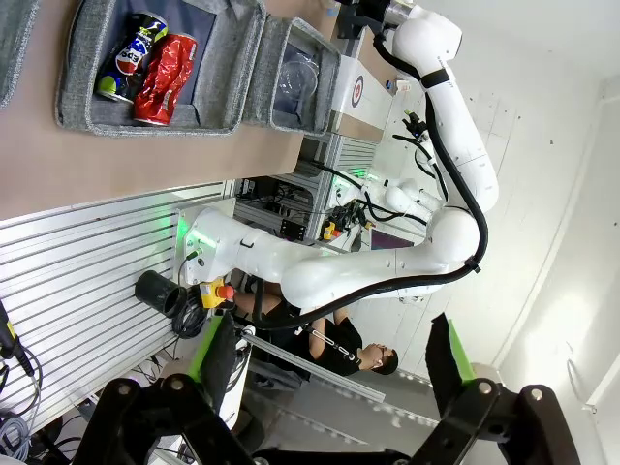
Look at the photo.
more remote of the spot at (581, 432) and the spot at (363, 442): the spot at (363, 442)
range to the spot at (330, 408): 3.3 m
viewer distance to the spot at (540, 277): 3.0 m
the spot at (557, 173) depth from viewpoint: 2.7 m
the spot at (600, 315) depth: 1.7 m
